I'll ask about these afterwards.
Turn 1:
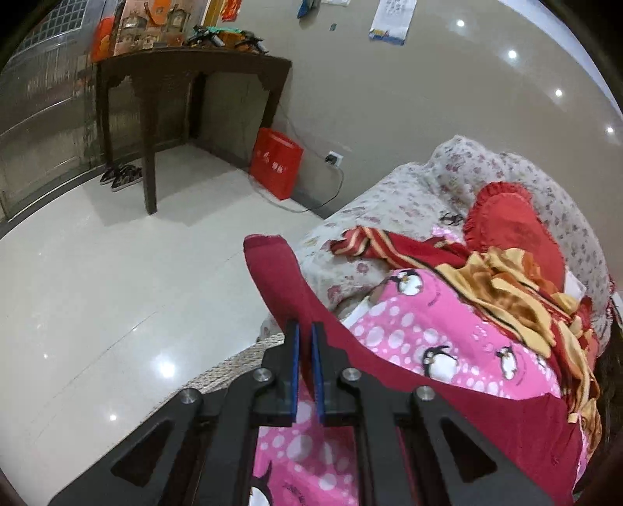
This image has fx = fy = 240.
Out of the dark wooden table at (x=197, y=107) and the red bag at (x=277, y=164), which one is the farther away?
The dark wooden table.

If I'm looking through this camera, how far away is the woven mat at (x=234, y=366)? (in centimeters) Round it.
Approximately 21 cm.

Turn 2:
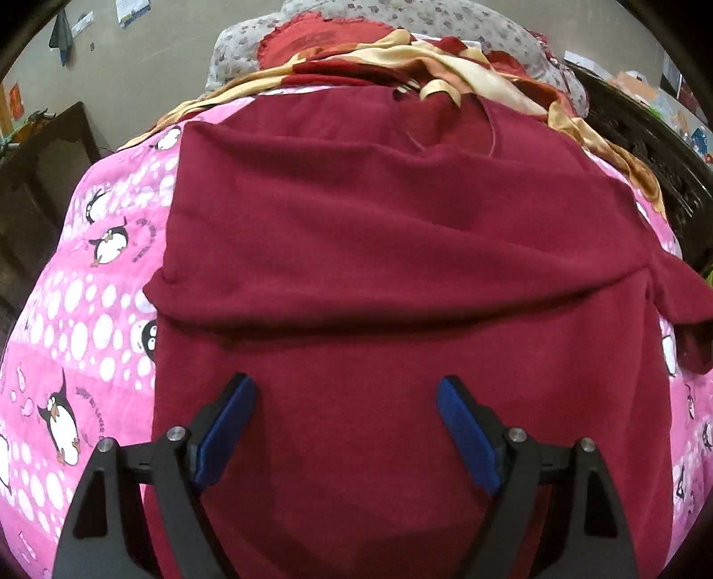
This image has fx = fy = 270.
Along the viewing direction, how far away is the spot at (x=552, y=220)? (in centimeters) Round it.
Approximately 14 cm.

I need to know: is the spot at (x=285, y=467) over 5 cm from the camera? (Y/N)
Y.

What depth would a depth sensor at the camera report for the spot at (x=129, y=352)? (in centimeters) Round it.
Approximately 12 cm.

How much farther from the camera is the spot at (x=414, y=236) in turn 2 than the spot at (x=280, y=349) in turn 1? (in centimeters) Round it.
4 cm.

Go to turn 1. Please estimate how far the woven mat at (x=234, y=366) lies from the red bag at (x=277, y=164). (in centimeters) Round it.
Approximately 123 cm.

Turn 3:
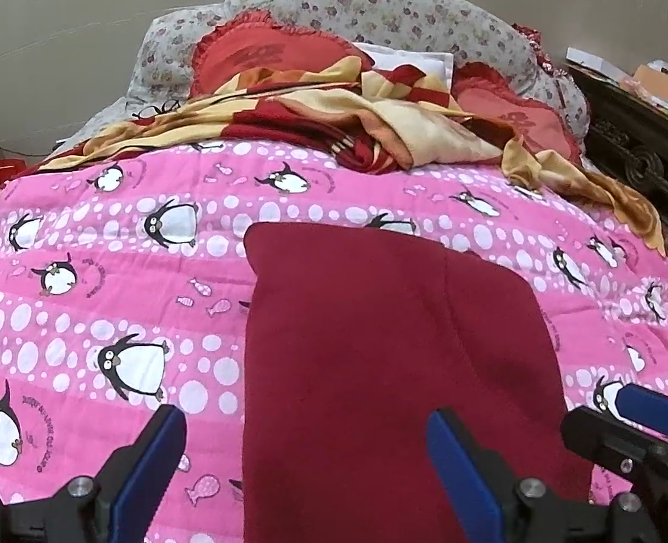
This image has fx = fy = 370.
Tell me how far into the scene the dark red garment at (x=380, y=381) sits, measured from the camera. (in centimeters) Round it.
Approximately 17 cm.

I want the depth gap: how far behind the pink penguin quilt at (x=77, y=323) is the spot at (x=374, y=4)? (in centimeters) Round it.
Approximately 55 cm.

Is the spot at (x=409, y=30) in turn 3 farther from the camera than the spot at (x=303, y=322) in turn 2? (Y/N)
Y.

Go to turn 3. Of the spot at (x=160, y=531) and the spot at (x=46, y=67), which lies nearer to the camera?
The spot at (x=160, y=531).

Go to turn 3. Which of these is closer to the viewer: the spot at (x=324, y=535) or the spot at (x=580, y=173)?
The spot at (x=324, y=535).

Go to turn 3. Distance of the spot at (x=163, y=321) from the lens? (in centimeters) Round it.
Approximately 25 cm.

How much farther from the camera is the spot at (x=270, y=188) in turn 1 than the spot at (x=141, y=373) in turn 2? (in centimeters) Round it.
124 cm.

